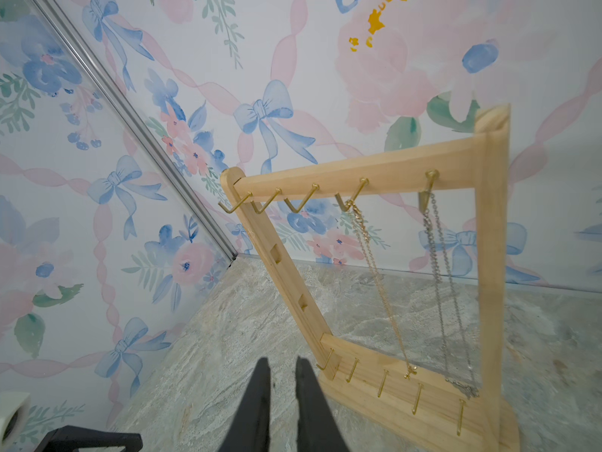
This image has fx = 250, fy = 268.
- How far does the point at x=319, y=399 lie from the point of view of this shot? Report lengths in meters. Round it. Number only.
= 0.07
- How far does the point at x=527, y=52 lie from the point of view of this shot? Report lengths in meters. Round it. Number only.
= 0.27
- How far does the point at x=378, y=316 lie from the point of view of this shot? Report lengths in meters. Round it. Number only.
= 0.49
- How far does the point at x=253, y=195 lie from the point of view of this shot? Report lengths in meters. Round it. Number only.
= 0.25
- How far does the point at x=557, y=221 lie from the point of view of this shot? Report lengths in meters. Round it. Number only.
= 0.36
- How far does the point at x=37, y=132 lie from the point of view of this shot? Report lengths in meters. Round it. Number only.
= 0.51
